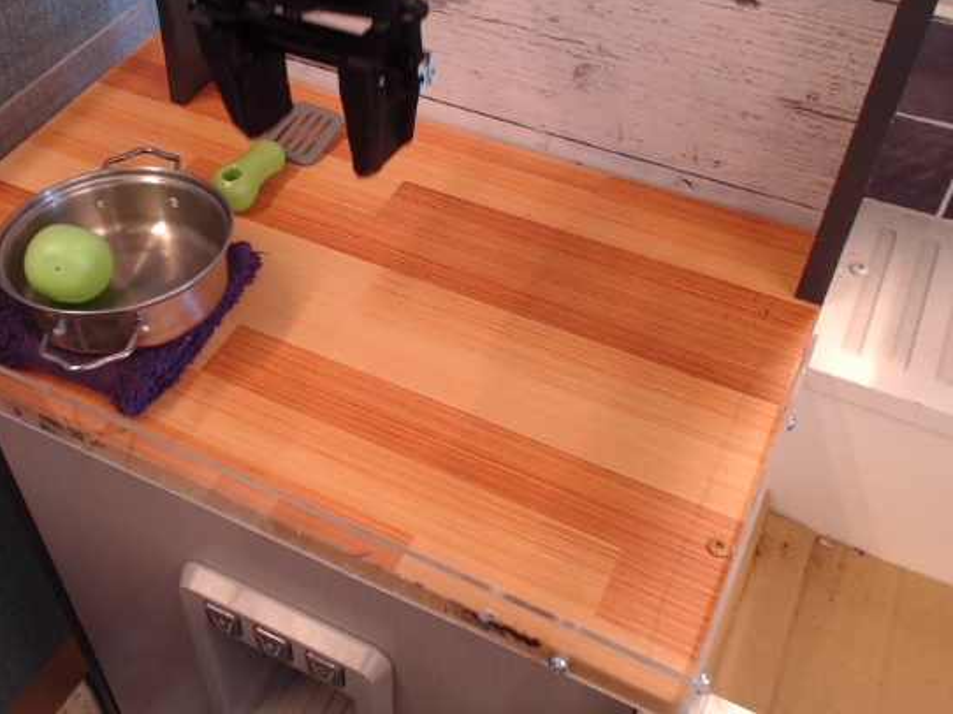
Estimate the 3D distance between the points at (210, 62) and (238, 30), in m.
0.017
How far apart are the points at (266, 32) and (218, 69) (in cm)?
2.5
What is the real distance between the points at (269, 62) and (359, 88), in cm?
6.5
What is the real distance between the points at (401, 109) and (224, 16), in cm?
7.0
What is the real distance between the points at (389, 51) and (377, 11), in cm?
1.5
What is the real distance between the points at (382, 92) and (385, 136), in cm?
3.1
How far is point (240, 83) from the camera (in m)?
0.389
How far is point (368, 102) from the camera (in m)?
0.351
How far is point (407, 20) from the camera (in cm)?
33.0
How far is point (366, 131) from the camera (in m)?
0.361
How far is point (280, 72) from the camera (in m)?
0.407
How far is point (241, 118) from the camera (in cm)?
40.0
